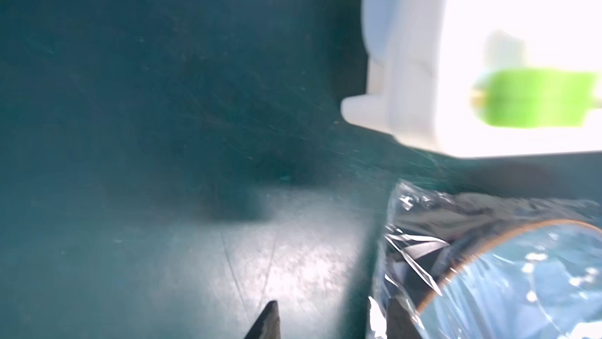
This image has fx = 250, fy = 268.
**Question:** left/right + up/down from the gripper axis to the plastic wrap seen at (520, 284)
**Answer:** right: 111 millimetres; down: 43 millimetres

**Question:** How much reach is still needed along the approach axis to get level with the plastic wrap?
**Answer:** 36 millimetres

